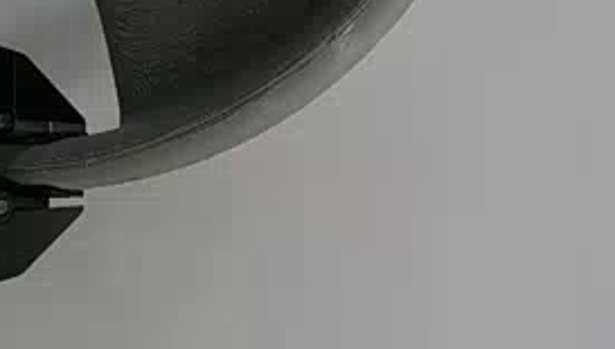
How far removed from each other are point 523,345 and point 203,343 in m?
0.244

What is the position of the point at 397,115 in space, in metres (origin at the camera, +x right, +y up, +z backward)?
(0.067, 0.044, -0.370)

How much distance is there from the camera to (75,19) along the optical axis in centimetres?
36.2

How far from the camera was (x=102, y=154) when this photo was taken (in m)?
0.123

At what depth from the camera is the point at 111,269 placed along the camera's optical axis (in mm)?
371

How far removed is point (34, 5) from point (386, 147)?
0.293 meters

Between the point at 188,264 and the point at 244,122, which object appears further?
the point at 188,264

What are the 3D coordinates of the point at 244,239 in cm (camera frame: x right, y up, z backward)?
(-4.9, -5.0, -37.2)

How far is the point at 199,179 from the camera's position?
36.9 cm

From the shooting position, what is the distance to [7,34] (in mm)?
362

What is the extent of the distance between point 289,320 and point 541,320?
0.191 meters

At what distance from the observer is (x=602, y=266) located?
0.378 meters

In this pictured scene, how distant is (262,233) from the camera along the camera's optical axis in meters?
0.372

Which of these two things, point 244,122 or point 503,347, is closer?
point 244,122

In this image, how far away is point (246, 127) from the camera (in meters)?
0.126

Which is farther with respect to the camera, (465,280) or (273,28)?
(465,280)

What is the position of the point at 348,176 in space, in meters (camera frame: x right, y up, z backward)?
(0.030, -0.002, -0.372)

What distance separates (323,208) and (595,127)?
8.37 inches

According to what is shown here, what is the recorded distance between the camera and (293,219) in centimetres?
37.2

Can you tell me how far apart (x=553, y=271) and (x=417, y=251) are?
103 mm

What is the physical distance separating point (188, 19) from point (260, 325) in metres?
0.283
